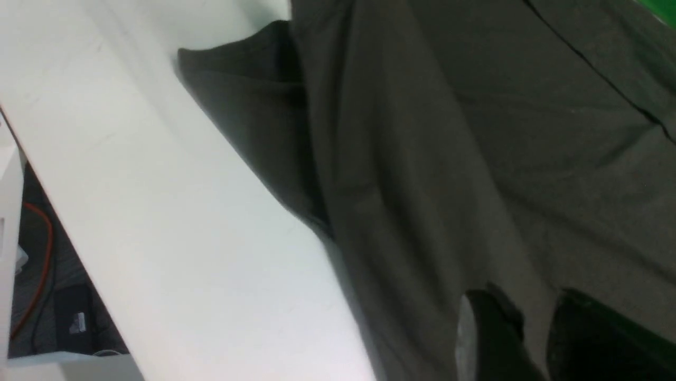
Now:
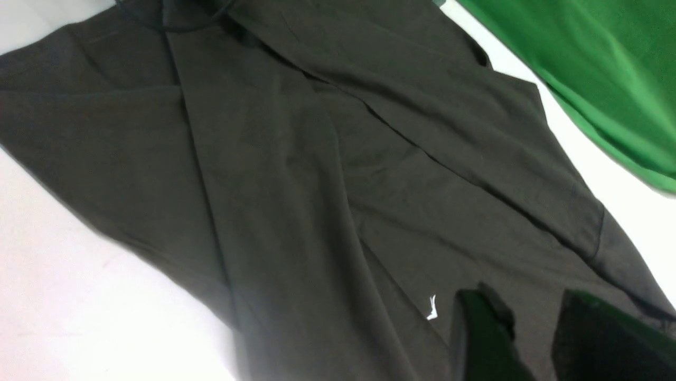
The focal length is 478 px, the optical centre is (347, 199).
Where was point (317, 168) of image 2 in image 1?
[498, 167]
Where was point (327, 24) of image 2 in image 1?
[514, 31]
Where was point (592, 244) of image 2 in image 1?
out of view
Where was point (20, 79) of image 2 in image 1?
[233, 65]
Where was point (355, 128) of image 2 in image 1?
[541, 132]
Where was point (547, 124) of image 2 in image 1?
out of view
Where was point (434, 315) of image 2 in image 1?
hidden
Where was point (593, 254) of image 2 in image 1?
out of view
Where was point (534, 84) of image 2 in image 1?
out of view
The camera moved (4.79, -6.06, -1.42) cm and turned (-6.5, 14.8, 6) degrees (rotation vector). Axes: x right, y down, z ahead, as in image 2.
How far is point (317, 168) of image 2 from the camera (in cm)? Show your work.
In image 1: (498, 167)
Lens distortion: small
Corrected for the turn = (498, 167) rotated by (6.5, -14.8, -6) degrees = (364, 105)
Disparity in y = 105 - 168 = -63 px
Pixels from centre = 105 - 199 = -94 px
Depth = (focal length * move down - pixels from centre * move ahead) / disparity = (478 * (-6.06) - (-94) * (-1.42)) / (-63) = (-2896.68 - 133.48) / (-63) = -3030.16 / (-63) = 48.1 cm
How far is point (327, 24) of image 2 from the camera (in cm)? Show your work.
In image 1: (514, 31)
Lens distortion: small
Corrected for the turn = (514, 31) rotated by (6.5, -14.8, -6) degrees = (368, -33)
Disparity in y = -33 - 24 = -57 px
Pixels from centre = -33 - 199 = -232 px
Depth = (focal length * move down - pixels from centre * move ahead) / disparity = (478 * (-6.06) - (-232) * (-1.42)) / (-57) = (-2896.68 - 329.44) / (-57) = -3226.12 / (-57) = 56.6 cm
